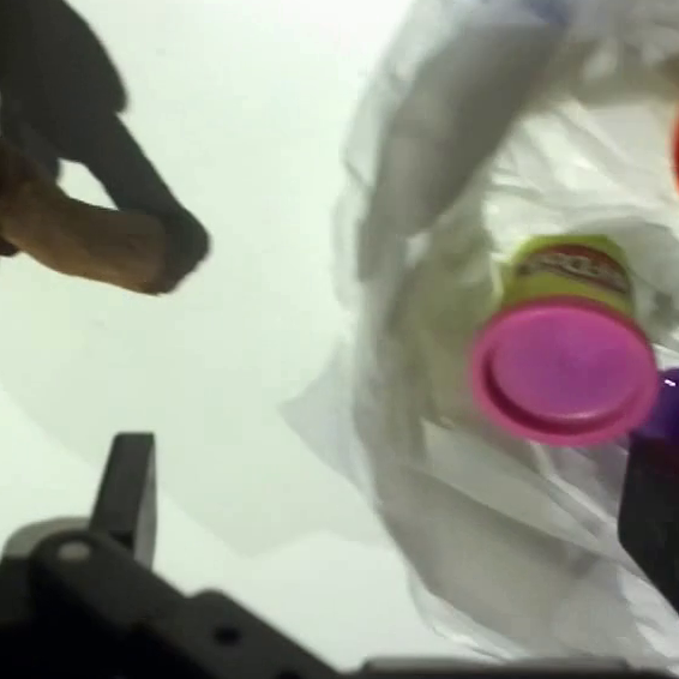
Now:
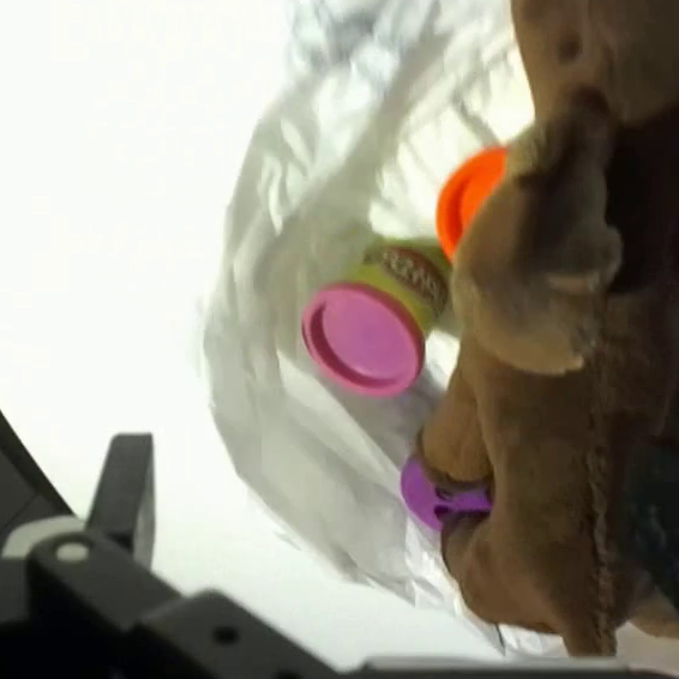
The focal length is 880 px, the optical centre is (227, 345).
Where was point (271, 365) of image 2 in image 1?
[415, 433]
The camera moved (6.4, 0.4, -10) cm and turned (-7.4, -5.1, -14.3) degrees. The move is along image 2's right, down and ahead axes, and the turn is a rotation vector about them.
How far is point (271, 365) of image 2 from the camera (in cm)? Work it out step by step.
Same point in image 1: (415, 433)
Lens distortion: small
Corrected for the turn = (415, 433) rotated by (7.4, 5.1, 14.3) degrees = (482, 375)
Parallax in x = 482 - 271 = 211 px
Pixels from centre = 482 - 227 = 255 px
Depth = (focal length * move right - pixels from centre * move ahead) / parallax = (880 * 6.4 - 255 * (-10)) / 211 = (5632 - (-2550)) / 211 = 8182 / 211 = 38.8 cm
